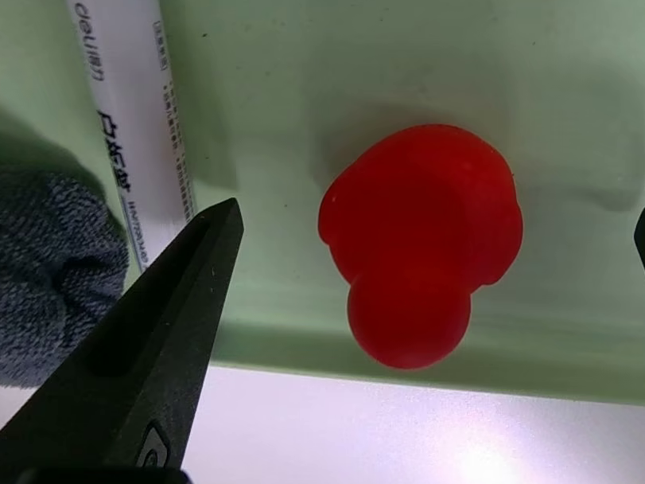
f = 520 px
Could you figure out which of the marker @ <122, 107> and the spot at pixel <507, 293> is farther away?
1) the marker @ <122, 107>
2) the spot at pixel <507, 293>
2) the spot at pixel <507, 293>
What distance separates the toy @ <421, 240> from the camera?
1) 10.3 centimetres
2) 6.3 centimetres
1) 10.3 centimetres
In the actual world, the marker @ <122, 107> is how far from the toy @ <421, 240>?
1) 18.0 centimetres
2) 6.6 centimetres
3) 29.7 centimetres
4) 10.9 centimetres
2) 6.6 centimetres
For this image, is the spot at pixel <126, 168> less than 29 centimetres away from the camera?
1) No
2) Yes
2) Yes
